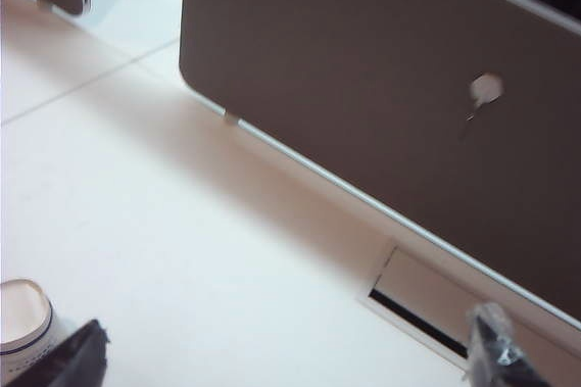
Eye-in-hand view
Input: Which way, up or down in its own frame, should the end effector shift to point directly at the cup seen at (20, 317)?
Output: Down
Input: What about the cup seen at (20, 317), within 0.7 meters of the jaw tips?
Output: Yes
